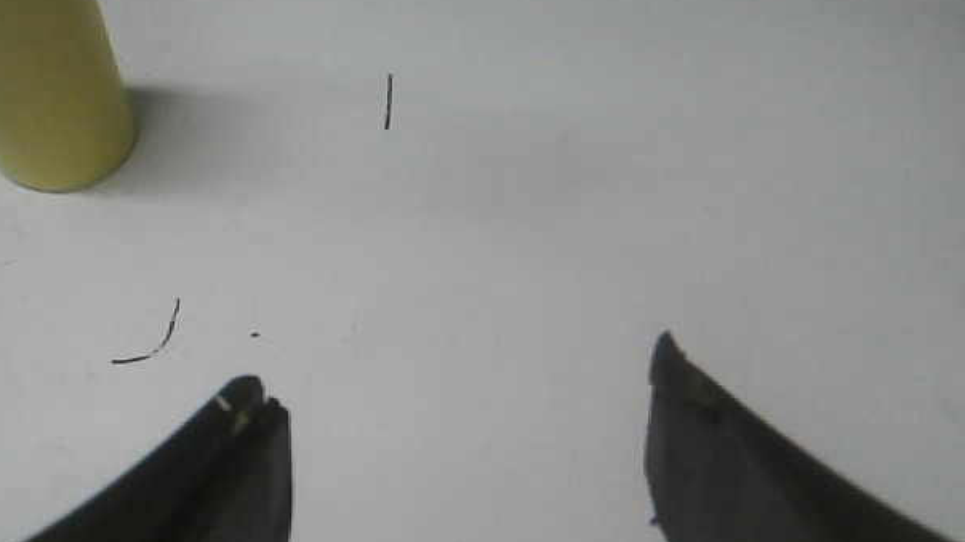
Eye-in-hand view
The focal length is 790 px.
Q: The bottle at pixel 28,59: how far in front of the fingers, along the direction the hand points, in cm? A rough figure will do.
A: 20 centimeters
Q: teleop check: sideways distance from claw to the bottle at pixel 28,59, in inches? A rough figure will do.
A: 6 inches left
